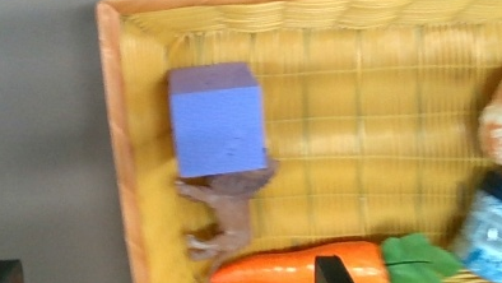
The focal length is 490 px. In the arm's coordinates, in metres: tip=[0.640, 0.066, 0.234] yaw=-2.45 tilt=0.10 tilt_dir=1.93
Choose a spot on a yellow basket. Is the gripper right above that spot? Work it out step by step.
Yellow basket: at (377, 73)
Going straight down, the gripper lands at: (192, 123)
Gap right in the image ≈ 0.142 m
Gap up in the image ≈ 0.020 m
Image right, in the arm's axes = (cos(yaw), sin(yaw)) = (cos(-2.45), sin(-2.45)) = (-0.770, -0.638)
Image up, in the arm's axes = (-sin(yaw), cos(yaw)) = (0.638, -0.770)
Move = gap right × image right + gap up × image up = 0.142 × (-0.770, -0.638) + 0.020 × (0.638, -0.770) = (-0.097, -0.106) m
New position = tip + move = (0.640, 0.066) + (-0.097, -0.106) = (0.543, -0.040) m
Distance to move = √((-0.097)² + (-0.106)²) = 0.144 m
Lined up (within 0.02 m)? 0.144 ≥ 0.02, so no
